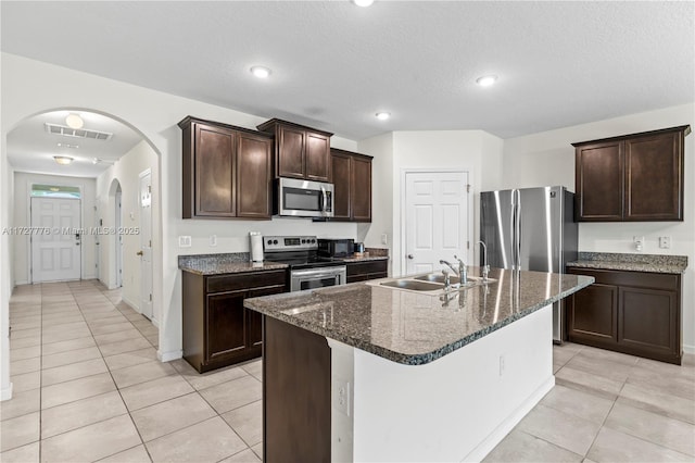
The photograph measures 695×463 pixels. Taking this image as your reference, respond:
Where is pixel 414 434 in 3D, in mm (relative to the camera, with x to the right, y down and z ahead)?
(281, 852, 1451)

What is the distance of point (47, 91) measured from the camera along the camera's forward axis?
2.71 meters

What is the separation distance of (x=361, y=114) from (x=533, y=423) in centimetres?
325

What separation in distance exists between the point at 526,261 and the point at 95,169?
8047mm

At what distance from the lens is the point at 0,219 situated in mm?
2549

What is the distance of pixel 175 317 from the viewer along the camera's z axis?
11.1ft

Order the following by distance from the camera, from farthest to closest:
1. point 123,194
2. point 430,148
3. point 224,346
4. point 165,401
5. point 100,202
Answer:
point 100,202, point 123,194, point 430,148, point 224,346, point 165,401

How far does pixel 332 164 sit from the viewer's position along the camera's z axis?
4.46 meters

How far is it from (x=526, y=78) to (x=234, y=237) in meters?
3.19

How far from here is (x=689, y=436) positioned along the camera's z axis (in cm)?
211

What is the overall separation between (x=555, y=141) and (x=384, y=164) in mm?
2214

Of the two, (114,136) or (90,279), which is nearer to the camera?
(114,136)

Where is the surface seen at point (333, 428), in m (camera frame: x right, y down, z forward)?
(-0.05, 0.73, 1.28)

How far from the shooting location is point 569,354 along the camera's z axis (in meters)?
3.48

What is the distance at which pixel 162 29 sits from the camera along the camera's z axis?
2.24 m

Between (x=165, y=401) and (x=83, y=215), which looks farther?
(x=83, y=215)

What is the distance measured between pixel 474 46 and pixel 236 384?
315 centimetres

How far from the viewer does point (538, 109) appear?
3.70 metres

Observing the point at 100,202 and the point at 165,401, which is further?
the point at 100,202

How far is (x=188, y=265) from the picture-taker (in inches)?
133

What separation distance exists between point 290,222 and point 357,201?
40.2 inches

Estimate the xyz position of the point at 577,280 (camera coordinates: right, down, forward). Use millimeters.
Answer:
(1545, 332, 2320)

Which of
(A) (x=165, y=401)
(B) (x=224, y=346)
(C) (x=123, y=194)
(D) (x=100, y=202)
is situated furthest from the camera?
(D) (x=100, y=202)
